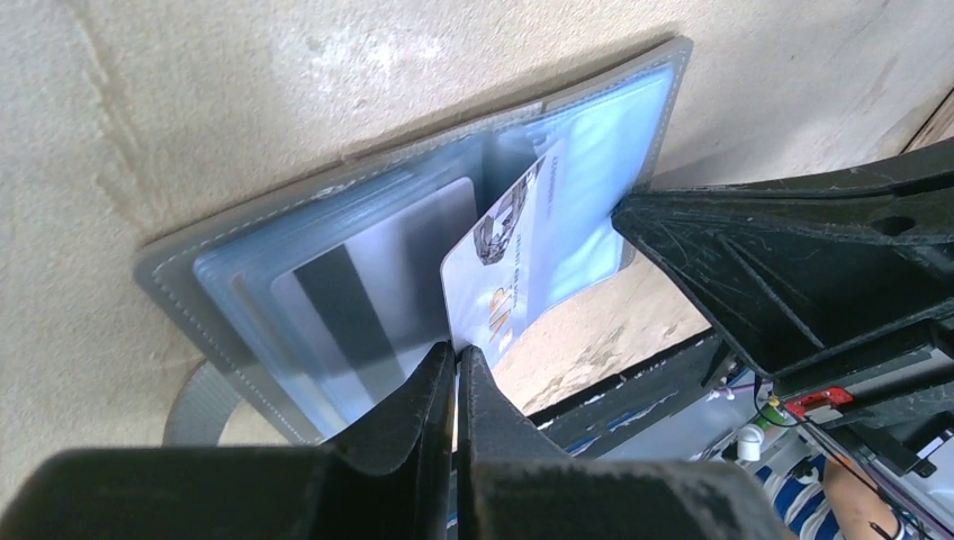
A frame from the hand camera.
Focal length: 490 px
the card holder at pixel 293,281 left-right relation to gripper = left
